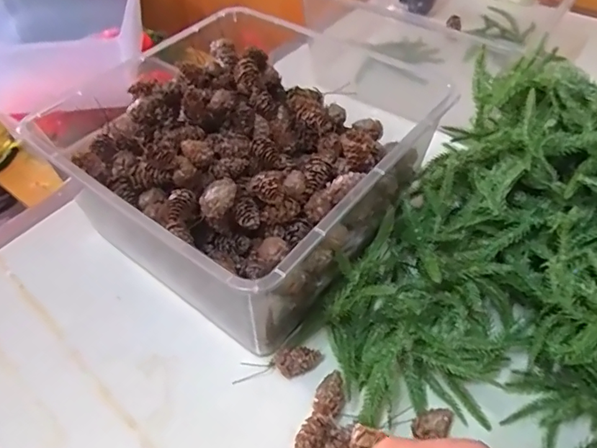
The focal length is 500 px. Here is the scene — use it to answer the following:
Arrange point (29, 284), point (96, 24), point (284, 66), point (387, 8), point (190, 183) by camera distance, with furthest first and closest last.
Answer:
point (96, 24)
point (387, 8)
point (284, 66)
point (29, 284)
point (190, 183)

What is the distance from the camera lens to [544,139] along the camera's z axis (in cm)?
41.4

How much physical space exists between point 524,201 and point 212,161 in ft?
0.907

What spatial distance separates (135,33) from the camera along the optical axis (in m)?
0.933

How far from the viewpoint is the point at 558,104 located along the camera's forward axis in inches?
16.94

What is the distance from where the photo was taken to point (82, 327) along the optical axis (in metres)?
0.462

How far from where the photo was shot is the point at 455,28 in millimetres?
793

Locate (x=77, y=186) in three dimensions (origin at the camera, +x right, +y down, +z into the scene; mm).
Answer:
(-262, -44, 573)

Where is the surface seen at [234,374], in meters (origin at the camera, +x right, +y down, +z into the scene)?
(-0.055, 0.127, 0.425)

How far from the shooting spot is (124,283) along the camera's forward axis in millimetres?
496

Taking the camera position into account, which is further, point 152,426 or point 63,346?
point 63,346

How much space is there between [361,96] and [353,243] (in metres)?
0.315

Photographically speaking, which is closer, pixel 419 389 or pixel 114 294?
pixel 419 389

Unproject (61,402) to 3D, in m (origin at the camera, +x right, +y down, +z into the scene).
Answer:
(-0.197, 0.148, 0.409)

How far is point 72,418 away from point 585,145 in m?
0.464

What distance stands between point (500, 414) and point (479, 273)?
0.364 feet

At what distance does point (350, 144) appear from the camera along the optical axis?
453mm

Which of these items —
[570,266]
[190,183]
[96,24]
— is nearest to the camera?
[570,266]

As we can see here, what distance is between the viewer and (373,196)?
47.4cm

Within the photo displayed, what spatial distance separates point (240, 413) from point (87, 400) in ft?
0.420

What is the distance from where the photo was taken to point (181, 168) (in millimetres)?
439

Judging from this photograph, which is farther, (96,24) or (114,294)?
(96,24)

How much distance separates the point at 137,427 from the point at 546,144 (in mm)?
400
